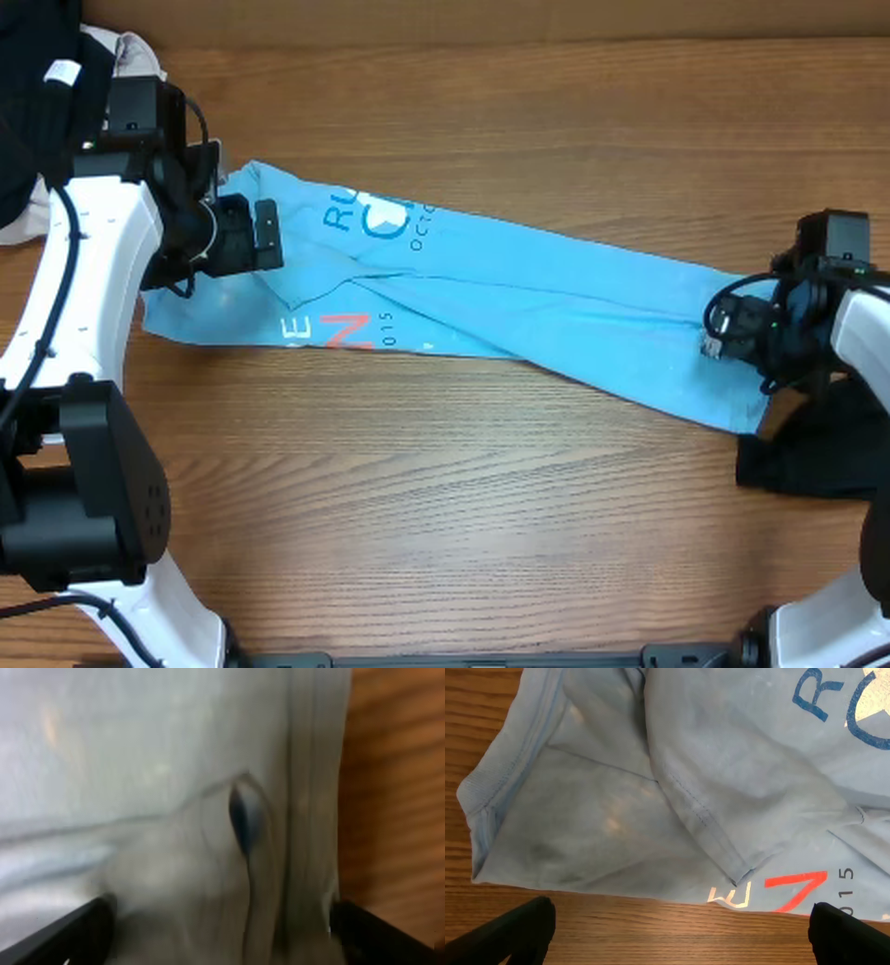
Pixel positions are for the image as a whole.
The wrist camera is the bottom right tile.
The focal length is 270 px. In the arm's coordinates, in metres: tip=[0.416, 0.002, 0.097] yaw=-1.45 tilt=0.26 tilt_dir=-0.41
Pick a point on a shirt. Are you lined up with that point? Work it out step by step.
Shirt: pixel (667, 792)
Where the gripper would land: (663, 829)
Error right in the picture ≈ 0.003 m
Error up in the picture ≈ 0.029 m
Picture right, in the arm's axes = (cos(yaw), sin(yaw)) = (cos(-1.45), sin(-1.45)) = (0.121, -0.993)
Picture up, in the arm's axes = (-sin(yaw), cos(yaw)) = (0.993, 0.121)
Move = error right × picture right + error up × picture up = 0.003 × (0.121, -0.993) + 0.029 × (0.993, 0.121) = (0.029, 0.001) m
Goal = tip + move = (0.416, 0.002) + (0.029, 0.001) = (0.445, 0.003) m
Distance to move = √(0.029² + 0.001²) = 0.029 m
Lined up (within 0.02 m)? 0.029 ≥ 0.02, so no
